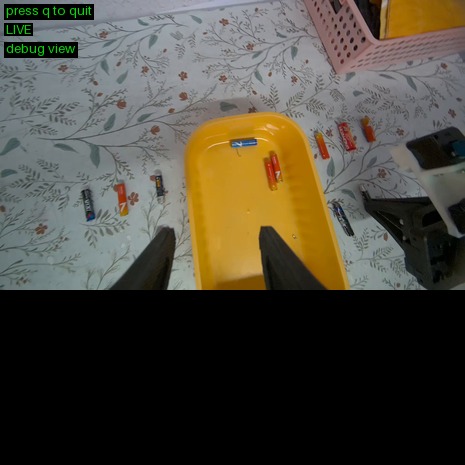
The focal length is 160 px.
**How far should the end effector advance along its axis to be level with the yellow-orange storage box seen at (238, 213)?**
11.0 cm

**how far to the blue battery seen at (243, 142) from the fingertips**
17.6 cm

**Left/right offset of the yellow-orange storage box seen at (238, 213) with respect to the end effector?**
2.5 cm to the right

